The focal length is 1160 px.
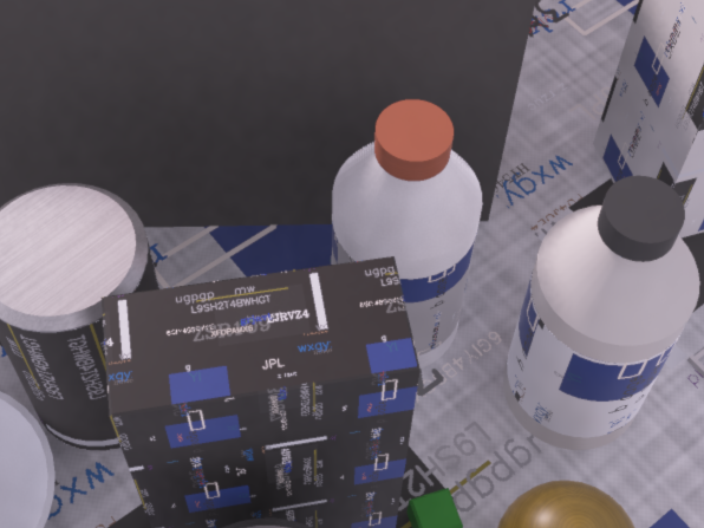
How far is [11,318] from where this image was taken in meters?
0.43

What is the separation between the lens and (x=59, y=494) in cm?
51.9

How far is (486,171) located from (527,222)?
0.05 m

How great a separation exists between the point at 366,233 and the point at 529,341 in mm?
86

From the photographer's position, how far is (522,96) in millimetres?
643

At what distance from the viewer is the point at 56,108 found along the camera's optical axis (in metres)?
0.51

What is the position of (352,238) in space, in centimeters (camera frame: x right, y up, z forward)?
(0.0, 1.1, 47.0)

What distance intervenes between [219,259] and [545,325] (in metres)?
0.19

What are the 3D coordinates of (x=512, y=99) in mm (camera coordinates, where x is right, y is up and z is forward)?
(71, 73, 514)

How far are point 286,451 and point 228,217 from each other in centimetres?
22.0

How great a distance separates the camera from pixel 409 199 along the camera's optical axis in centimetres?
45.3

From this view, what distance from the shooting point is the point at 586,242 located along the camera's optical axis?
1.447 feet

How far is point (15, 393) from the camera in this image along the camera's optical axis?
0.54 m

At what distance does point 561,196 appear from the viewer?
0.61 metres

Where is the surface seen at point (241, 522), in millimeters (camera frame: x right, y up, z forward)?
(-38, -89, 404)

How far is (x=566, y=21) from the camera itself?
2.207ft
